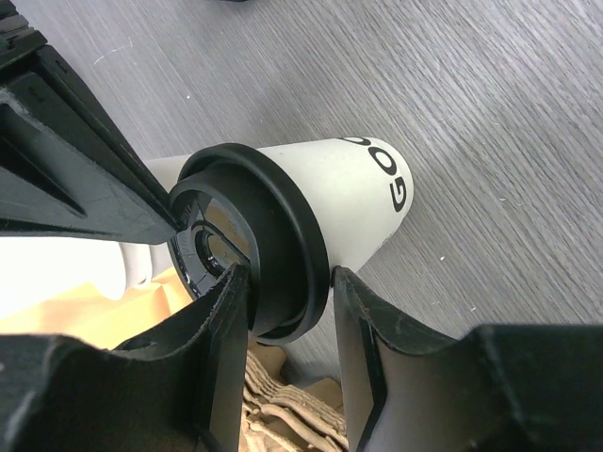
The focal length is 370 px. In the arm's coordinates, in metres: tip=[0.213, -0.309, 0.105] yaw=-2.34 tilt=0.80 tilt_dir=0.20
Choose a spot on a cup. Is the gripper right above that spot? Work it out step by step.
Cup: at (330, 202)
Going straight down, the gripper lands at: (403, 202)
Error right in the image ~ 0.003 m
Error up in the image ~ 0.025 m
Image right, in the arm's axes = (cos(yaw), sin(yaw)) = (cos(-2.34), sin(-2.34)) = (-0.696, -0.718)
Image up, in the arm's axes = (-sin(yaw), cos(yaw)) = (0.718, -0.696)
Move = error right * image right + error up * image up = 0.003 * (-0.696, -0.718) + 0.025 * (0.718, -0.696) = (0.016, -0.020) m
Goal = tip + move = (0.213, -0.309) + (0.016, -0.020) = (0.229, -0.329) m
Length of the move = sqrt(0.016**2 + (-0.020)**2) = 0.026 m
Lined up (within 0.02 m)? 0.026 >= 0.02, so no
